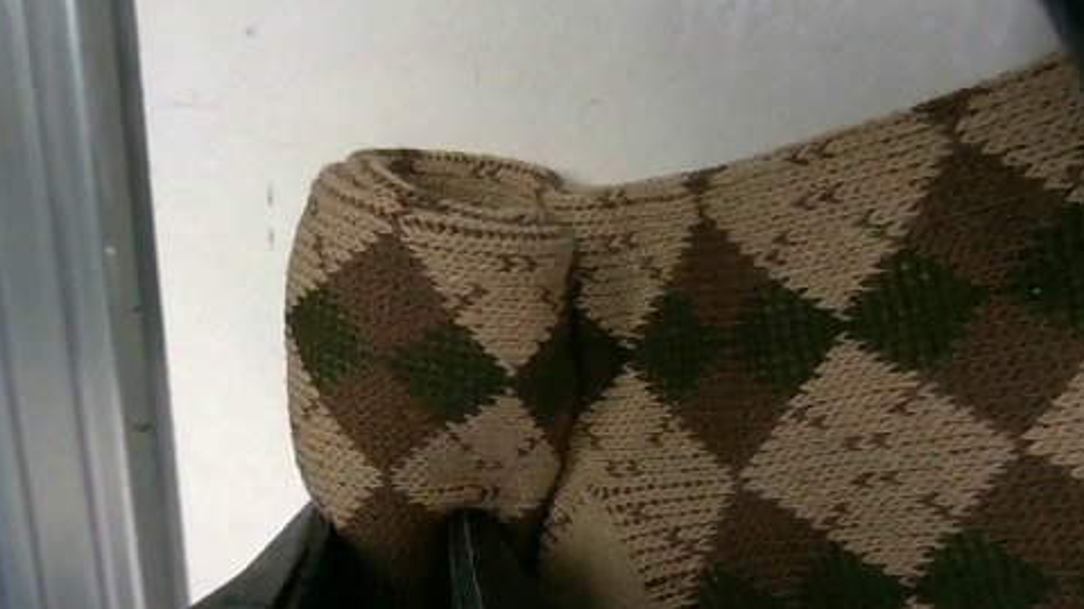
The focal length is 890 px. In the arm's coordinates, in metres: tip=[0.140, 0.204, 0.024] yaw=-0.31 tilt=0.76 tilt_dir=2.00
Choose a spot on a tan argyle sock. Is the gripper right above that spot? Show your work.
Tan argyle sock: at (809, 390)
Spot straight below the gripper: (454, 481)
Gap right in the image ~ 0.059 m
Gap up in the image ~ 0.032 m
Image right, in the arm's axes = (cos(yaw), sin(yaw)) = (cos(-0.31), sin(-0.31)) = (0.952, -0.305)
Image up, in the arm's axes = (-sin(yaw), cos(yaw)) = (0.305, 0.952)
Move = gap right * image right + gap up * image up = 0.059 * (0.952, -0.305) + 0.032 * (0.305, 0.952) = (0.066, 0.012) m
Goal = tip + move = (0.140, 0.204) + (0.066, 0.012) = (0.206, 0.216) m
Distance to move = sqrt(0.066**2 + 0.012**2) = 0.067 m
Lined up (within 0.02 m)? 0.067 >= 0.02, so no
